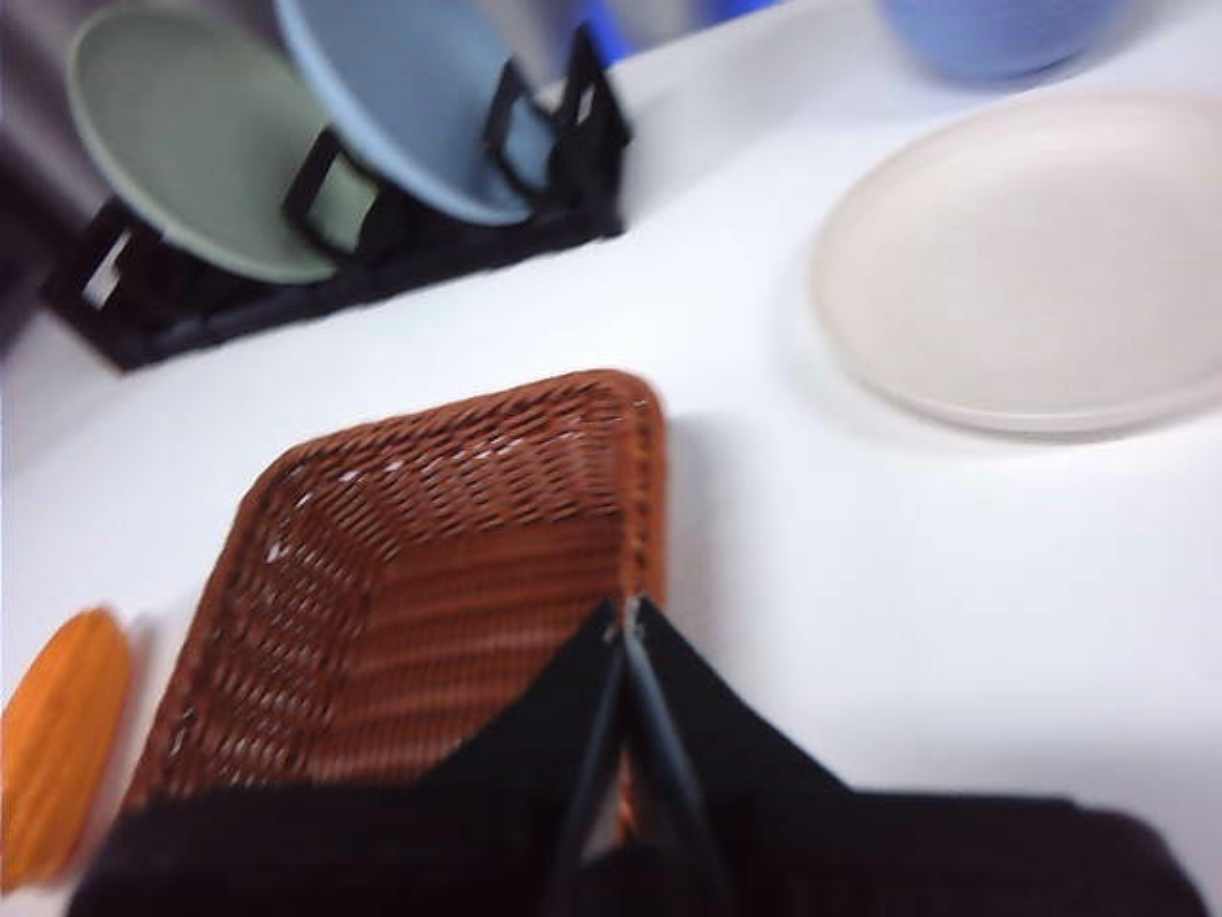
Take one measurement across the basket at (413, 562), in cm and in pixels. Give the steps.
Physical span ≈ 18.4 cm
Edges: (179, 654), (661, 535)
Span in pixels = sqrt((661 - 179)^2 + (654 - 535)^2) = 496 px
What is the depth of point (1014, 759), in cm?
26.2
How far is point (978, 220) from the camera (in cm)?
40.6
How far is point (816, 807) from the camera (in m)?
0.06
